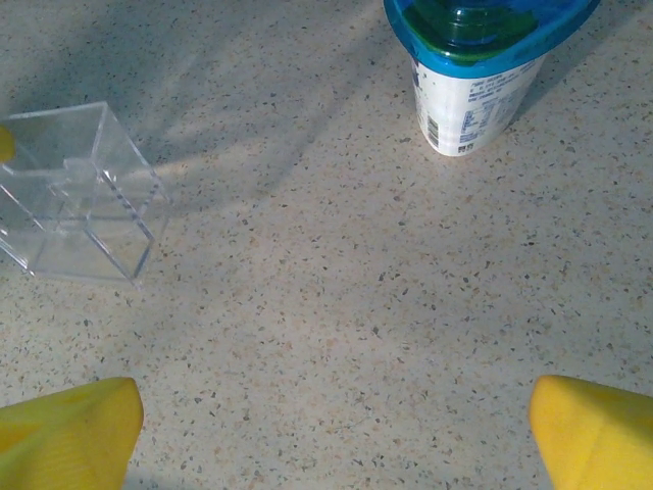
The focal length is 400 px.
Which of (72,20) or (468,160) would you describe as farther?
(72,20)

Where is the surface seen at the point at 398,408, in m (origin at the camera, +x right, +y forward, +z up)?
(0.037, 0.210, -0.084)

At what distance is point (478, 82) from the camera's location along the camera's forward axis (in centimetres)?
18.3

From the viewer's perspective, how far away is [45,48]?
0.37 meters

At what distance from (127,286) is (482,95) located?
243mm

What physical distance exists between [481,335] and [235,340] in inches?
5.54

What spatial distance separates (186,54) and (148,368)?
25.5cm

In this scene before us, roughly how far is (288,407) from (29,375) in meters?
0.17

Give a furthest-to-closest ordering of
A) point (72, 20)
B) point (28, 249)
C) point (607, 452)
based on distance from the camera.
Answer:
1. point (72, 20)
2. point (28, 249)
3. point (607, 452)

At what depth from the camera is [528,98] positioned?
0.26 meters

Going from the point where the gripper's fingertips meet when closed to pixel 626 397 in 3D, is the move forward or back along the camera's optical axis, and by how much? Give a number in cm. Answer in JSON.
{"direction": "back", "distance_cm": 1.7}

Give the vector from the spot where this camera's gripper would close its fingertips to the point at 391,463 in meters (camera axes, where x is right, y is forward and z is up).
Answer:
(0.031, 0.109, -0.075)

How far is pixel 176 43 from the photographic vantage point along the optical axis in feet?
1.12

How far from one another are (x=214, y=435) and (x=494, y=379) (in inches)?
6.10

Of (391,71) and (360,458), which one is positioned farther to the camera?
(391,71)

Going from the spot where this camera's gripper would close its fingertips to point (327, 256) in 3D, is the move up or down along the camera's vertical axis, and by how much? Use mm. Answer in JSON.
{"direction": "up", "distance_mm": 30}

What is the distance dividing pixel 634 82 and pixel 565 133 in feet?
0.19

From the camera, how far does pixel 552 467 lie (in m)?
0.09

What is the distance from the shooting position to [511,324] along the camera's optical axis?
215mm

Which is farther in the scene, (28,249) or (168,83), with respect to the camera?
(168,83)

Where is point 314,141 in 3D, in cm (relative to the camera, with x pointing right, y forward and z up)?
(-0.9, 28.0, 7.6)

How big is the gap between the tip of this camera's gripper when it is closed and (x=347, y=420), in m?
0.13

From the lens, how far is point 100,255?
27.7 cm

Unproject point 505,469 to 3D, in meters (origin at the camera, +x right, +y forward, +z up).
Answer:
(0.086, 0.192, -0.107)

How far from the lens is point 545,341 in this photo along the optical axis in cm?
20.9

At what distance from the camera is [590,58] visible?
26.5 cm

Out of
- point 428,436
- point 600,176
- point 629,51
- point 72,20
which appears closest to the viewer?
point 428,436
